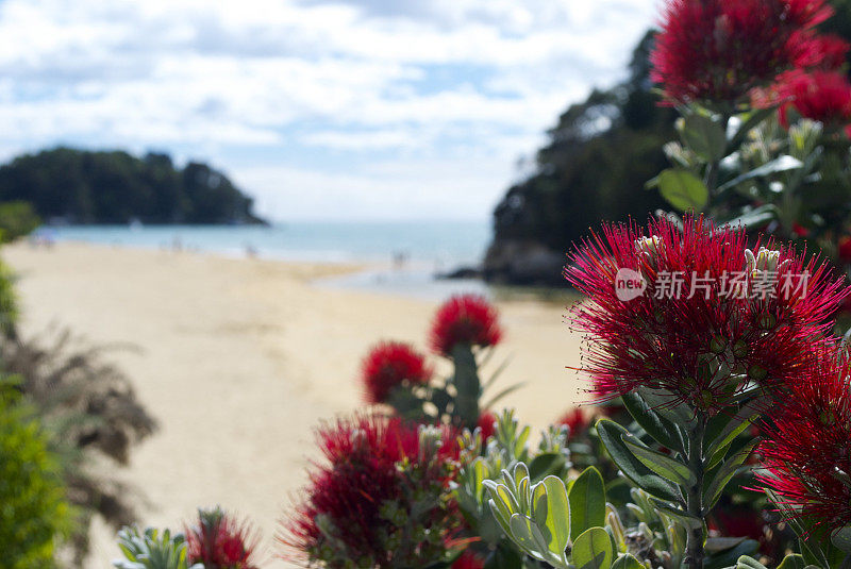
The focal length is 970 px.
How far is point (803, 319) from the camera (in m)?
0.42
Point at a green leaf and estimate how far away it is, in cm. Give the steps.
Location: (633, 463)
Endpoints: (597, 421), (678, 501)
Span in the image = √((678 - 597)² + (501 - 421)²) = 114 px
Physical span ≈ 5.0 cm
Depth = focal length · physical span / span in the image = 970 · 5.0 / 114 = 42.5 cm
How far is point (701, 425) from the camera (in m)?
0.43
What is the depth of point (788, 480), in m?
0.43
